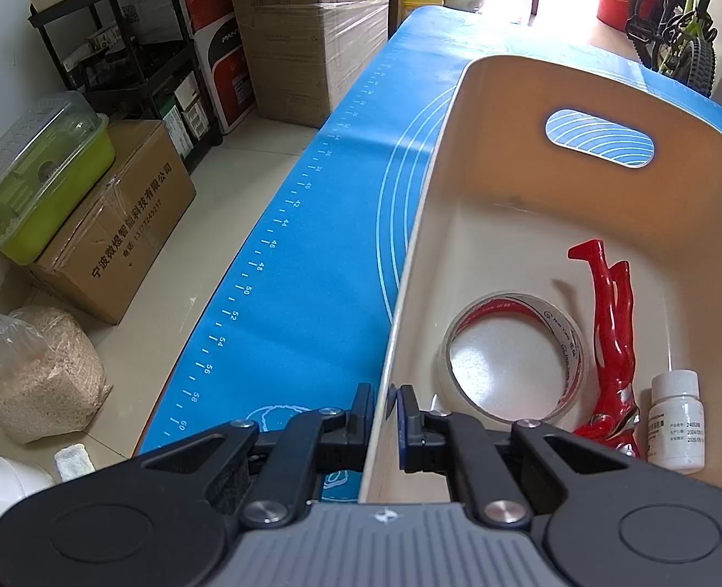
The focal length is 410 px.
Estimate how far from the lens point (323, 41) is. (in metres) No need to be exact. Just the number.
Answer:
0.78
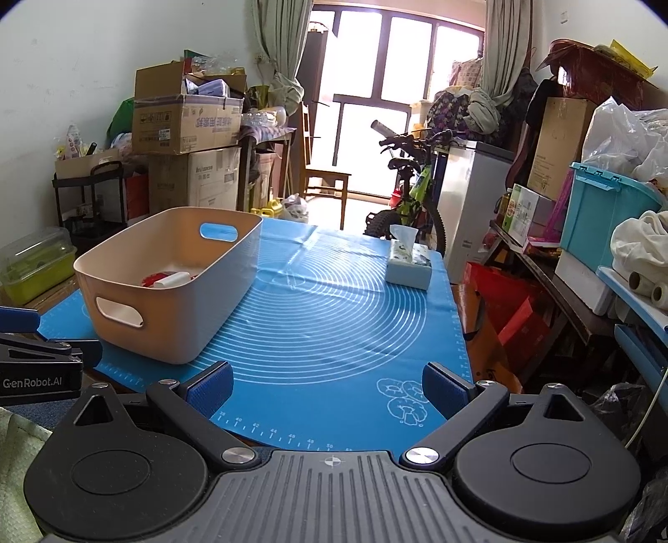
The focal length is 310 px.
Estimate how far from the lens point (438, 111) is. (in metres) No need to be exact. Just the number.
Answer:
1.92
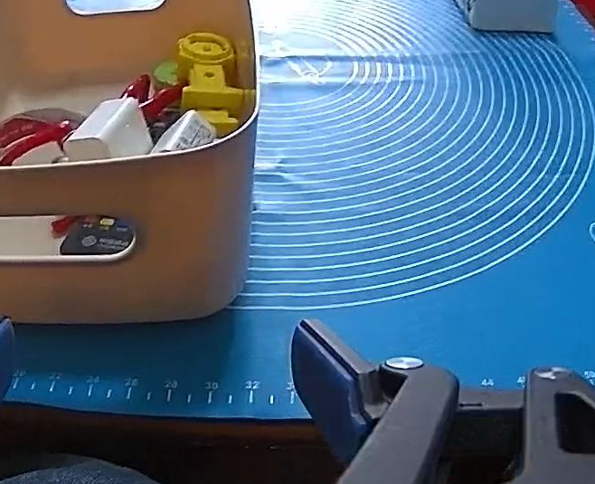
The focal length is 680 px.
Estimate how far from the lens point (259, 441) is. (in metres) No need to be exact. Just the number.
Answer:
0.31
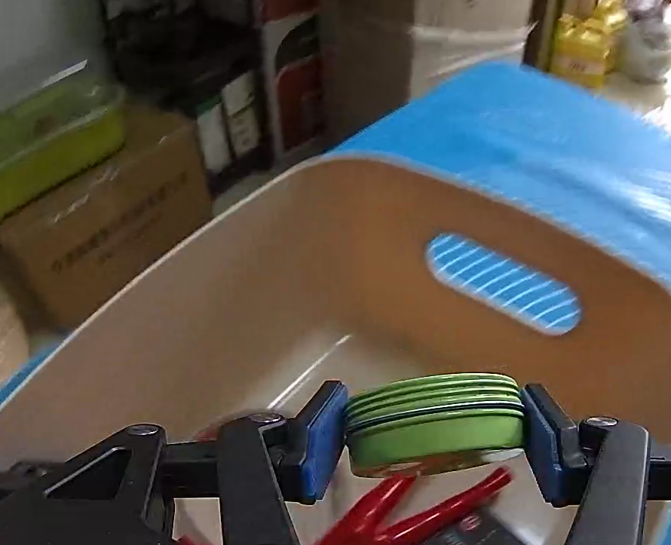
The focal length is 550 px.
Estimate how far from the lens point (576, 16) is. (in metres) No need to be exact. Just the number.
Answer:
1.35
